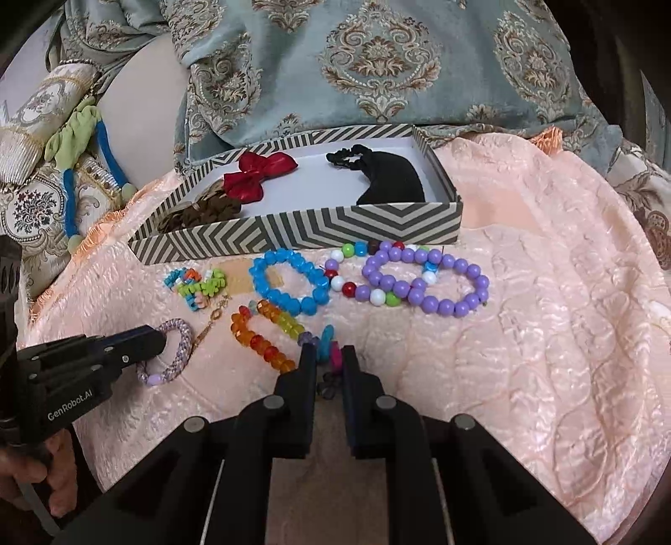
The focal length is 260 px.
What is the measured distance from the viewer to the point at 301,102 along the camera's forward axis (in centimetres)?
38.1

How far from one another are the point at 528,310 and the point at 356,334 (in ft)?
0.353

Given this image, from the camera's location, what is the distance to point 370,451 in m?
0.064

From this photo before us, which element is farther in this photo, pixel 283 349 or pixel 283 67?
pixel 283 67

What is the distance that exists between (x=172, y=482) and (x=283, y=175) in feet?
1.146

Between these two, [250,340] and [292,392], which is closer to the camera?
[292,392]

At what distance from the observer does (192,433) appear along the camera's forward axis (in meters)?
0.060

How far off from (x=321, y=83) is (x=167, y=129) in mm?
451

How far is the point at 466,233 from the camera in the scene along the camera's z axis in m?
0.180

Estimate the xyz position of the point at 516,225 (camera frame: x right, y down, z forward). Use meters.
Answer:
(0.164, -0.053, 0.174)

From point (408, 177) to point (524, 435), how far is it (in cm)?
19.8

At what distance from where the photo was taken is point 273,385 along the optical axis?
125mm

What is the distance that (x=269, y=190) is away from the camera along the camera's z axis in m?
0.303

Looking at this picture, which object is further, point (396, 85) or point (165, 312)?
point (396, 85)

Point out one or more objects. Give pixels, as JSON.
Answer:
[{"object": "blue bead bracelet", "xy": [289, 284]}, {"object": "purple bead bracelet", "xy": [423, 284]}, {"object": "rainbow bead bracelet", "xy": [264, 335]}]

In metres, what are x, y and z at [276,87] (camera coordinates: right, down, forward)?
(-0.093, -0.378, 0.376)

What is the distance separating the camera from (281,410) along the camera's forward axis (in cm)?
7.3

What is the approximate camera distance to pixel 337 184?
274mm
